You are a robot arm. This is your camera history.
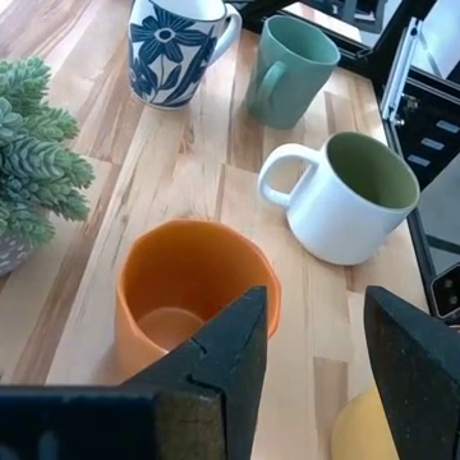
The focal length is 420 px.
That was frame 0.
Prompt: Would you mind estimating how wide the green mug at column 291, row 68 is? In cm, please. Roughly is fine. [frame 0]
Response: around 8cm

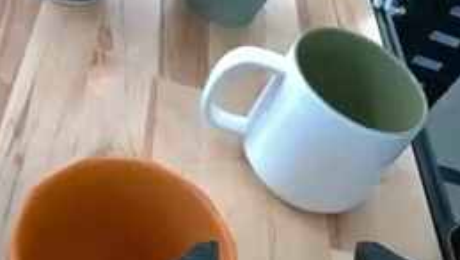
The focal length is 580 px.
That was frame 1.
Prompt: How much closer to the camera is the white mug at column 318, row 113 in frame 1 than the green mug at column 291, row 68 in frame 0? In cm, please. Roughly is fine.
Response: 9cm

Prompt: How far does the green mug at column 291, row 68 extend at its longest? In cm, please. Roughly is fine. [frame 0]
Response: around 12cm

